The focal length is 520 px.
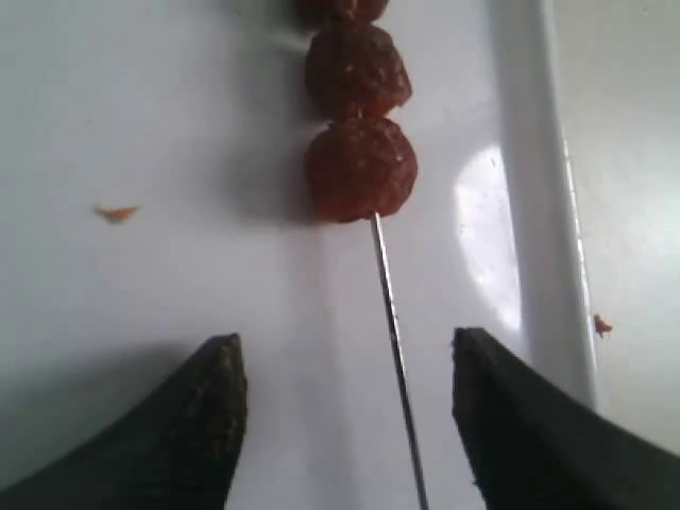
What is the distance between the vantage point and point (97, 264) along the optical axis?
0.117 meters

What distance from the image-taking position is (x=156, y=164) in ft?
0.407

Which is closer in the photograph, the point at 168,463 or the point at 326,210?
the point at 168,463

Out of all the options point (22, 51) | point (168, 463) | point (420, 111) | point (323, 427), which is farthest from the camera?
point (420, 111)

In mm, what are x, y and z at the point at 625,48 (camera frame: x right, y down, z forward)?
(111, -71, 205)

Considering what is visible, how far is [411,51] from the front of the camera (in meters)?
0.159

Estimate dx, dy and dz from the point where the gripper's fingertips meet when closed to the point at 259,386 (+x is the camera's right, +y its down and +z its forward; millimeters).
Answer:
(-21, 6, 10)

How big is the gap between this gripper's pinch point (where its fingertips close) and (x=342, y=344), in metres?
0.021

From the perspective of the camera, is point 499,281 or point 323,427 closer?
point 323,427

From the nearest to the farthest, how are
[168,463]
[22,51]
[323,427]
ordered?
[168,463] → [22,51] → [323,427]

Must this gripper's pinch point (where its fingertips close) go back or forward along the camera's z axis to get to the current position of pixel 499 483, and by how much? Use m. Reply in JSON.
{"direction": "back", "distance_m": 0.026}

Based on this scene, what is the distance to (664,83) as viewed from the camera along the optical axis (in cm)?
21.4

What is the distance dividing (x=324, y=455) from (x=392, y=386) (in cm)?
2.6

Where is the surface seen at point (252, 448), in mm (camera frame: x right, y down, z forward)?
(-21, 53, 128)

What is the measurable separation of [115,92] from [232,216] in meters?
0.039

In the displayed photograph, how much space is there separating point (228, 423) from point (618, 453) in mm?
72

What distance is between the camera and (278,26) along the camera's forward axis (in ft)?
0.461

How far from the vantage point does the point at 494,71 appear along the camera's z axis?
6.79 inches

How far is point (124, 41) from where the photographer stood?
123 mm

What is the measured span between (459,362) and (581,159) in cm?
11.1

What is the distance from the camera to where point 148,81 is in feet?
0.409

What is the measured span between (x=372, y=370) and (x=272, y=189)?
2.21 inches

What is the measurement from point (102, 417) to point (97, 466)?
0.050 metres

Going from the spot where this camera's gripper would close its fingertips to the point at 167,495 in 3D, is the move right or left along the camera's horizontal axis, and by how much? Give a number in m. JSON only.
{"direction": "left", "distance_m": 0.026}

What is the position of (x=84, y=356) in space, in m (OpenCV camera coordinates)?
(-0.055, 0.027, 0.114)

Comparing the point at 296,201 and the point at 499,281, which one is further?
the point at 499,281

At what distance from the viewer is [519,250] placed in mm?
170
